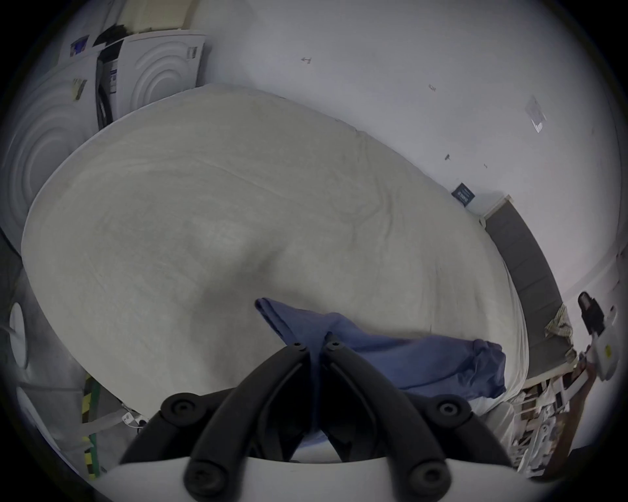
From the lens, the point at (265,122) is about 0.48 metres away.
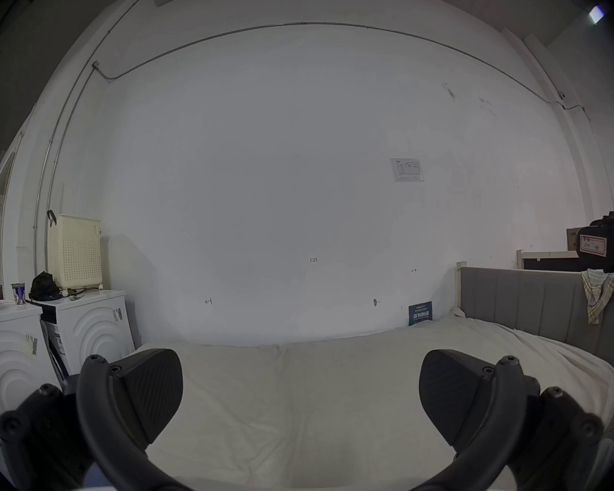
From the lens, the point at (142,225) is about 1.16 metres away.
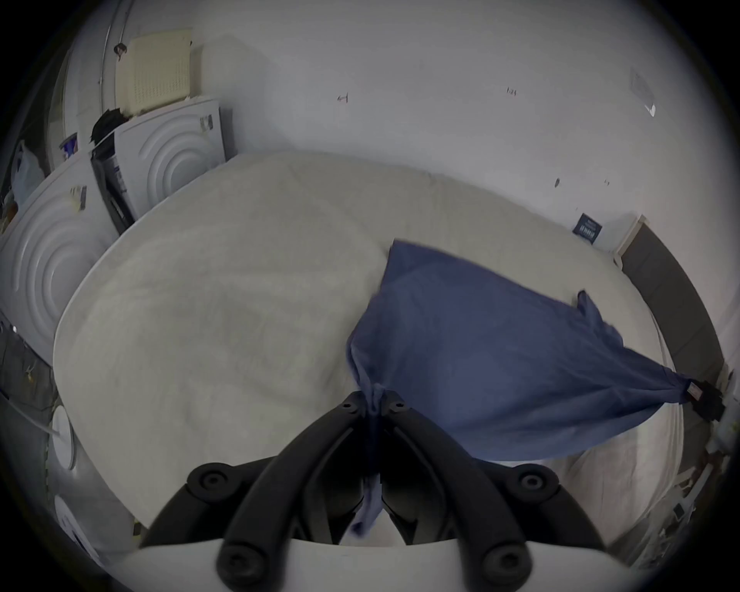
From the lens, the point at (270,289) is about 0.29 metres away.
